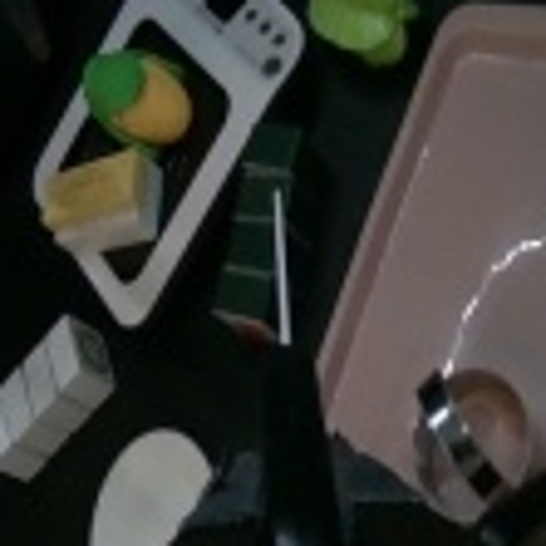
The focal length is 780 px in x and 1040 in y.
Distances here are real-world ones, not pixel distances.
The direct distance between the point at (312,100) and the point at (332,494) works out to 415 mm.
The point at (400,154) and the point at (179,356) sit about 174 mm from each other.
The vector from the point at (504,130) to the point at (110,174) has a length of 238 mm.
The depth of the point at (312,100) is 515 mm.
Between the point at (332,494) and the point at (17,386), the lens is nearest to the point at (332,494).
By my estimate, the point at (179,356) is 515 mm from the camera.
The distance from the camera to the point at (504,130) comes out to 438 mm.
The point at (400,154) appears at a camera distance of 458 mm.
